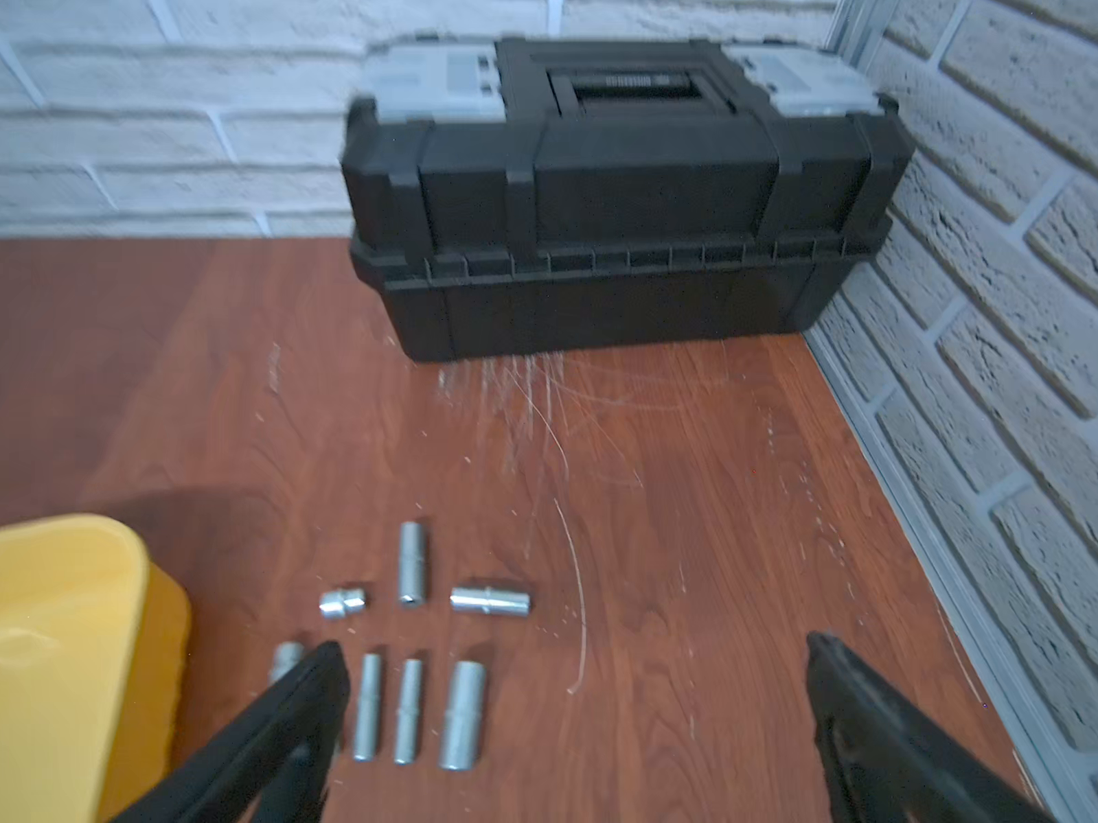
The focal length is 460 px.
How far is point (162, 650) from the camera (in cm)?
24.4
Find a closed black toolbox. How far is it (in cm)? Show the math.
Position in the image: (614, 199)
Edges: (351, 205), (910, 161)
Size in the image = sqrt((910 - 351)^2 + (205 - 161)^2) = 561 px
Real size ≈ 40.0 cm
Distance = focal length * real size / size in the image = 460 * 40.0 / 561 = 32.8 cm
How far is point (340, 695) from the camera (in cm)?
9.3
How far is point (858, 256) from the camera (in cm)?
38.8
